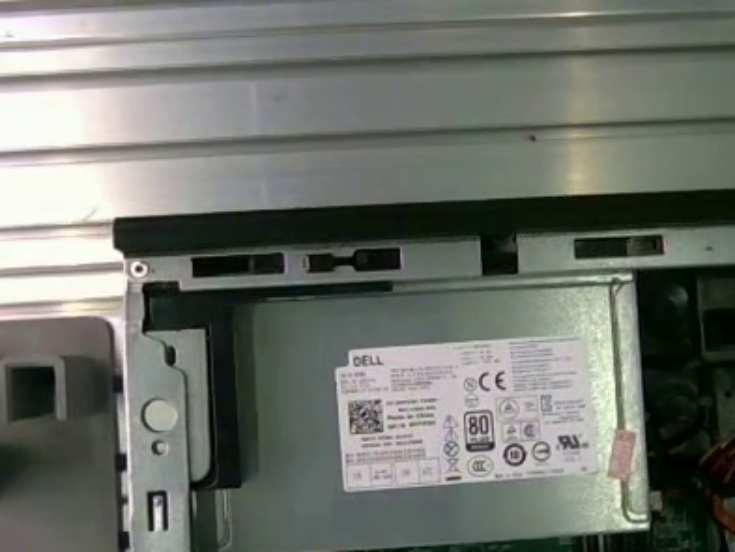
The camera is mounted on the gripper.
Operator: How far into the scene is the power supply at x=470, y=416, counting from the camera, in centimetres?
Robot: about 22.3 cm
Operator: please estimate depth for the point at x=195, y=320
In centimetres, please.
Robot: about 20.9 cm
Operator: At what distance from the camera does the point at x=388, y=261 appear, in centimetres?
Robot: about 21.6 cm
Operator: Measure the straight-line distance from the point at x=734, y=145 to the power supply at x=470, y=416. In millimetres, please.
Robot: about 273 mm
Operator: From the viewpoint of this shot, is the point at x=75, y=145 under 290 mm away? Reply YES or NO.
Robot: NO
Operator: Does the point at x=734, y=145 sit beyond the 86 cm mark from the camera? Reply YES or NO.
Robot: NO
